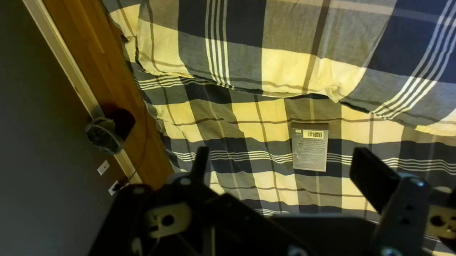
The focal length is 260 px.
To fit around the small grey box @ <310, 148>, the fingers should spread 10.7cm.
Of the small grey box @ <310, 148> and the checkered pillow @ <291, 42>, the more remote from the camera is the small grey box.
